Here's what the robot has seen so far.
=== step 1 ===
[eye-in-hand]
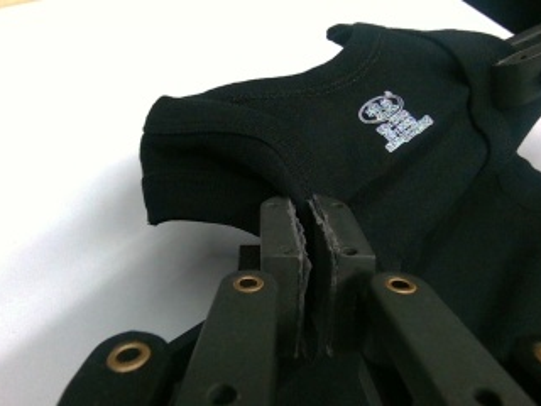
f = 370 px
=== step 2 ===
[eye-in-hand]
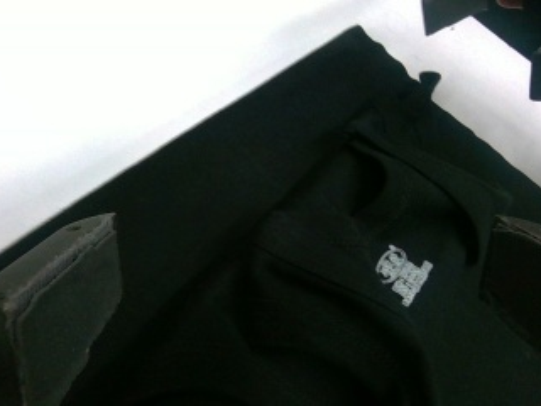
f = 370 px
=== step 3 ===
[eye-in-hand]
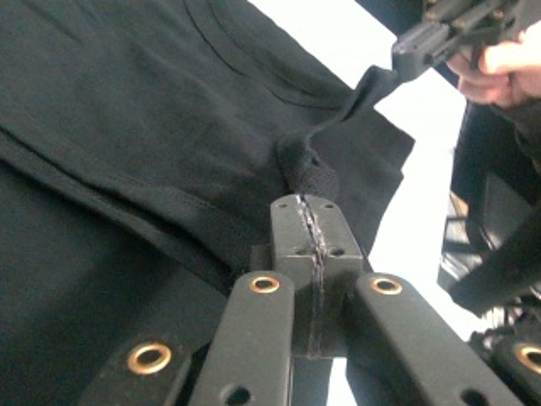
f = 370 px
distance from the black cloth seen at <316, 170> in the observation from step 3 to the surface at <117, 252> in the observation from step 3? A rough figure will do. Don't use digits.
thirteen centimetres
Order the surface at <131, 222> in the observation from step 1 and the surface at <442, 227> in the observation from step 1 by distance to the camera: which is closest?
the surface at <131, 222> in the observation from step 1
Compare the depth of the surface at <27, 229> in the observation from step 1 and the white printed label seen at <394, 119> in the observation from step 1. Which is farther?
the surface at <27, 229> in the observation from step 1
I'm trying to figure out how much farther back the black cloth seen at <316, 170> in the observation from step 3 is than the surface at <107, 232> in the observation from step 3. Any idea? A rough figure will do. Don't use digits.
seven centimetres
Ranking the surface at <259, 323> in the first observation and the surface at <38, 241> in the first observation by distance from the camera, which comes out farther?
the surface at <38, 241> in the first observation
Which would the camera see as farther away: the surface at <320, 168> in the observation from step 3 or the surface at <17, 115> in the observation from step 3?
the surface at <320, 168> in the observation from step 3
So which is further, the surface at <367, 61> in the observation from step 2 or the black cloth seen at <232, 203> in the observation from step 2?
the surface at <367, 61> in the observation from step 2
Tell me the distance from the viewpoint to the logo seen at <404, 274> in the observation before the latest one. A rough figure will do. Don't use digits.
twenty centimetres
